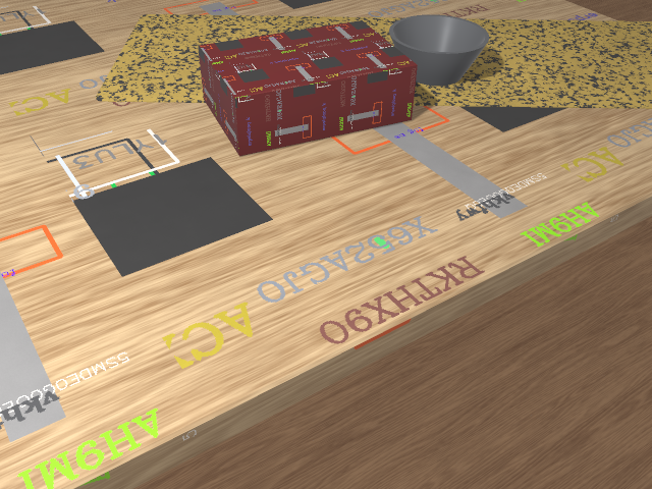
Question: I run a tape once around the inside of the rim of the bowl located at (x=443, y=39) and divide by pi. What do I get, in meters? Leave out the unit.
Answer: 0.09

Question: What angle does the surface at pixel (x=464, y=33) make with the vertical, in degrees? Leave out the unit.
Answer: 25

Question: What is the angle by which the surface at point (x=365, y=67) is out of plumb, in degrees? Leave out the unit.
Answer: 89

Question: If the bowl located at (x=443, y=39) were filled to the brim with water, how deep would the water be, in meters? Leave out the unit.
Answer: 0.04

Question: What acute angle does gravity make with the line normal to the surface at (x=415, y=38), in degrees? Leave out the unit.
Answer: 64

